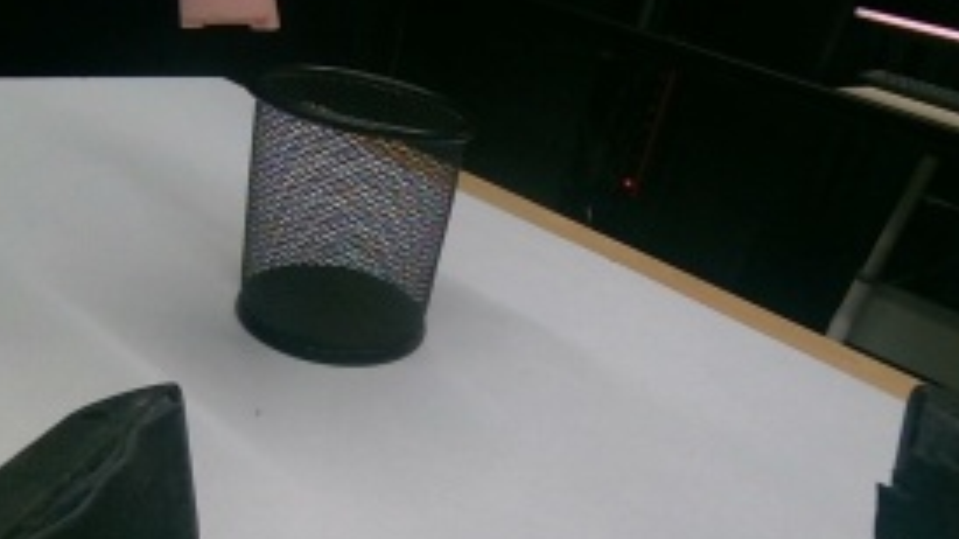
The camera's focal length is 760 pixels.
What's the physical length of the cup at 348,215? 122 millimetres
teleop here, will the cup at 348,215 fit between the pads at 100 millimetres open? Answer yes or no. Yes
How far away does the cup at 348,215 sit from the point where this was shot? 278 millimetres
